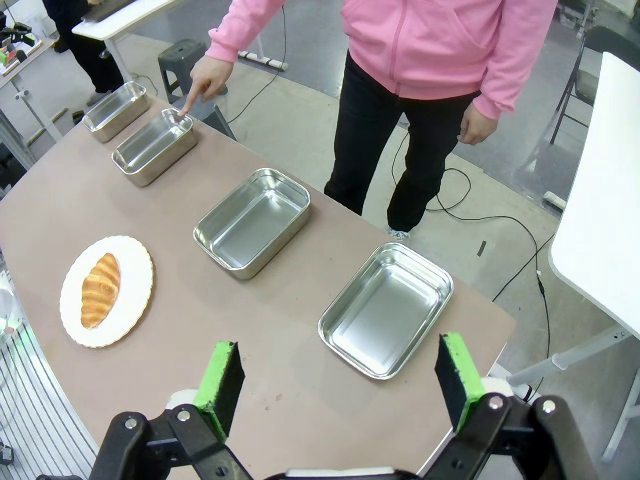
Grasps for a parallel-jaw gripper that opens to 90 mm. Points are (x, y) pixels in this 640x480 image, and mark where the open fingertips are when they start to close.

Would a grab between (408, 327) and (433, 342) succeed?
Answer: Yes

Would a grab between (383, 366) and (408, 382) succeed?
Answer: No

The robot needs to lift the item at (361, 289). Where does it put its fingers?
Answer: [[343, 275], [372, 291]]

